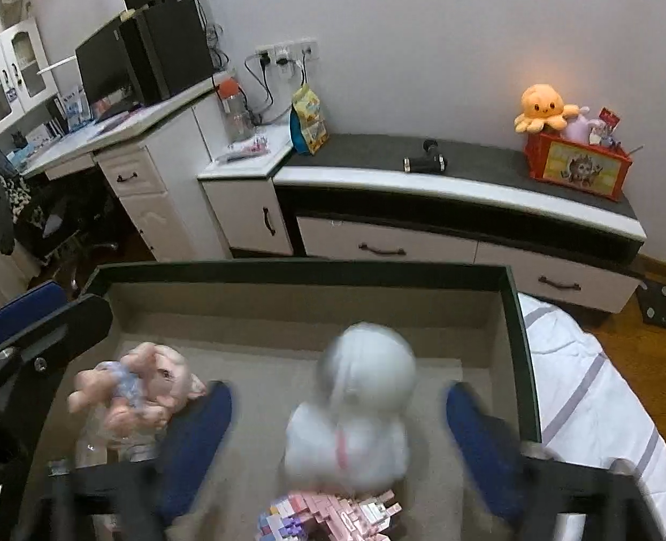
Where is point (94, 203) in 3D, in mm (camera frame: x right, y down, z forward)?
(-1271, -389, 1412)

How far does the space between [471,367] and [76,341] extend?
191 millimetres

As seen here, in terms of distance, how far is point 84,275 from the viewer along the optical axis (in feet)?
5.007

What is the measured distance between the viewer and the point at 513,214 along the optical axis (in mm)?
811

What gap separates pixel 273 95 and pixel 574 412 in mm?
1317

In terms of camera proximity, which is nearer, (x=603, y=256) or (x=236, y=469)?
(x=236, y=469)

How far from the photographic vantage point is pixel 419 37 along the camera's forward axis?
840 mm

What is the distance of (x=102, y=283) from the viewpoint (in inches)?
8.19

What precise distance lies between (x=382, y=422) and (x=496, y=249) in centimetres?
90.0

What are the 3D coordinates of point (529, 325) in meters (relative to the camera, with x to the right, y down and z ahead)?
(0.129, 0.034, 0.186)

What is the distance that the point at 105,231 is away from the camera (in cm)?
159.6

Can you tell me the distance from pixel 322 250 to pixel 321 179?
11.45 inches

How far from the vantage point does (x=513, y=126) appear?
3.071ft

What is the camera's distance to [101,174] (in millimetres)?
1491

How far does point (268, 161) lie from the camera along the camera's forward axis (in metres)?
1.026

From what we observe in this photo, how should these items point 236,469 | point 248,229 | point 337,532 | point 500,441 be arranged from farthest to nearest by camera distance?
point 248,229, point 236,469, point 337,532, point 500,441

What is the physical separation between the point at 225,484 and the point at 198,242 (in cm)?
112.2

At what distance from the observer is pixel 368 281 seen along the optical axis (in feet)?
0.577

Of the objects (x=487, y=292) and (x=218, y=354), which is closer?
(x=487, y=292)

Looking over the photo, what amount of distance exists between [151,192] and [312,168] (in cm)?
54.5

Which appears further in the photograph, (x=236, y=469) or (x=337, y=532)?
(x=236, y=469)

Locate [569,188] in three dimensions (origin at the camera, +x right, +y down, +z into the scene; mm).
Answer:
(716, -268, 799)

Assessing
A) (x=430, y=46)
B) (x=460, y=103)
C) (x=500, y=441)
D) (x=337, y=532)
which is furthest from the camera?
(x=460, y=103)
